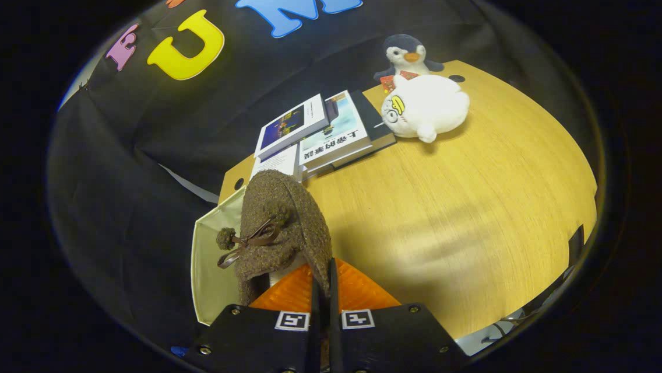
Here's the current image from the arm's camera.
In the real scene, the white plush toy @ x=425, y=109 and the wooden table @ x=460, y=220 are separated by 236 millimeters, point to point.
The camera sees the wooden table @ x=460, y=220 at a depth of 257 millimeters.
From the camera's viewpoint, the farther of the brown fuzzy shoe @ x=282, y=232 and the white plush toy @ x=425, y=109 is the white plush toy.
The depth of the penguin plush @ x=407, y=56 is 301 millimeters.
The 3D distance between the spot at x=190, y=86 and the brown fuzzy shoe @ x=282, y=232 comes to 781 millimeters.
